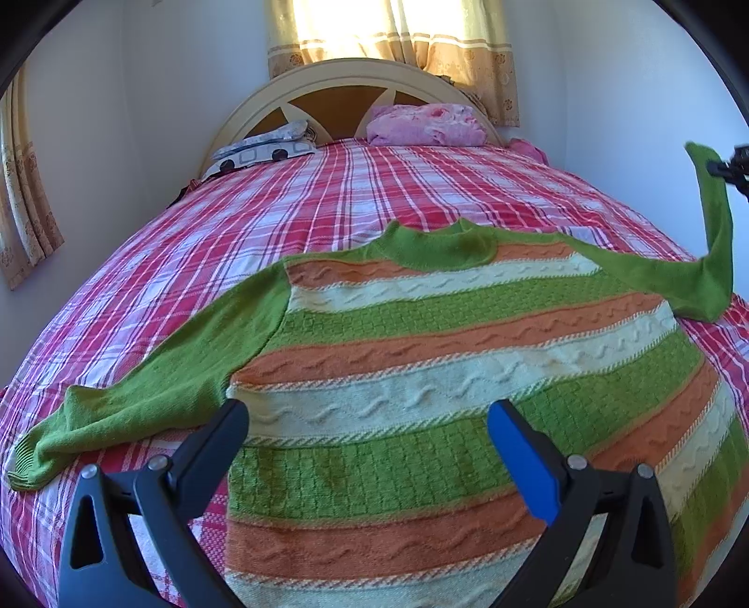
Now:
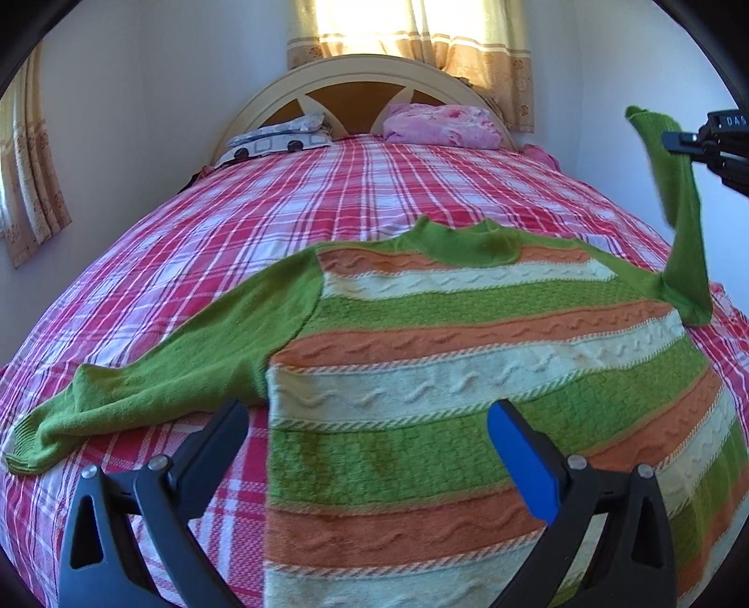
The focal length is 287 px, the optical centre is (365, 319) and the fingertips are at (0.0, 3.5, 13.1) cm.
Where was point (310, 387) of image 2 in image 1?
[266, 403]
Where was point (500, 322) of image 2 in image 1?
[465, 329]
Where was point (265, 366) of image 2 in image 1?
[226, 384]
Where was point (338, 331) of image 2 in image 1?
[298, 346]
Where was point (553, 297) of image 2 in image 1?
[527, 297]
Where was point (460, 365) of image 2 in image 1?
[415, 378]
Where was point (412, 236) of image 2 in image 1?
[382, 243]
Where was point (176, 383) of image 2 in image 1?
[150, 402]
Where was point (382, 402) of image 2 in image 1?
[336, 418]
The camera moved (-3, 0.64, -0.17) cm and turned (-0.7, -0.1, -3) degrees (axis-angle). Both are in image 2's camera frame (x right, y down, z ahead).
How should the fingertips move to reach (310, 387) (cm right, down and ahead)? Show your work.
Match in image 1: (266, 403)
Lens distortion: too large to triangulate
Estimated depth ≈ 16.7 cm
Right of the camera ≈ -3.3 cm
Down from the camera ≈ 4.1 cm
From the fingertips = (right, down, depth) - fingertips = (-3.3, 4.1, 16.7) - (0.0, 3.5, 13.1) = (-3.3, 0.6, 3.6) cm
Would closing now pinch that exact spot? no
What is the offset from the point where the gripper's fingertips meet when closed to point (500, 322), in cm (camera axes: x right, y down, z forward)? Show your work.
Match in image 1: (465, 329)
Lens distortion: too large to triangulate
Estimated depth ≈ 20.0 cm
Right of the camera ≈ 10.2 cm
Down from the camera ≈ 0.3 cm
From the fingertips = (right, down, depth) - fingertips = (10.2, 0.3, 20.0) - (0.0, 3.5, 13.1) = (10.2, -3.2, 6.9) cm
Would closing now pinch that exact spot? no
